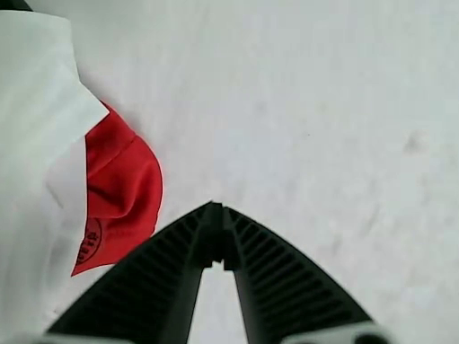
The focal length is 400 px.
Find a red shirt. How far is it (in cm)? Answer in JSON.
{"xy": [121, 194], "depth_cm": 19.4}
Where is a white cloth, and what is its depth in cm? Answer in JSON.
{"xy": [8, 121], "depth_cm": 16.3}
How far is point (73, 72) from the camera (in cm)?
18.3
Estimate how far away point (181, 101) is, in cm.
20.2
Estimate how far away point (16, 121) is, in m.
0.16
